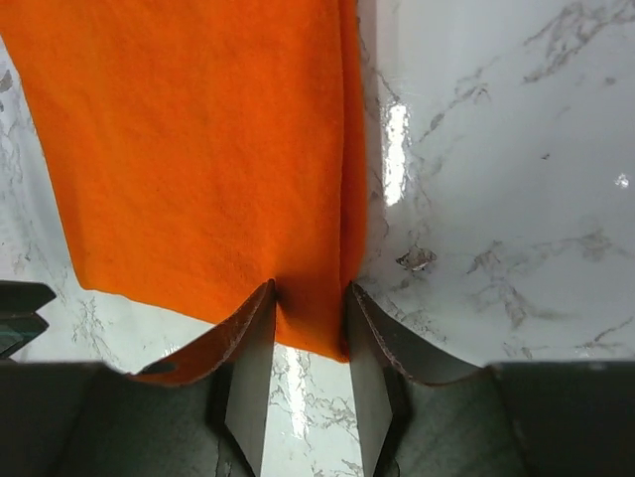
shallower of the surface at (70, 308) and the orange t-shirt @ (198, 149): orange t-shirt @ (198, 149)
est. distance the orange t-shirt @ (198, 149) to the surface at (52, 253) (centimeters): 21.2
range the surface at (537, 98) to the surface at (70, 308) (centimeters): 34.5
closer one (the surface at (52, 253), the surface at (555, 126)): surface at (555, 126)
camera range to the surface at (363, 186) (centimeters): 13.2
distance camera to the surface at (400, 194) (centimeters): 12.8
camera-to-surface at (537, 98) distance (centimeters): 9.9
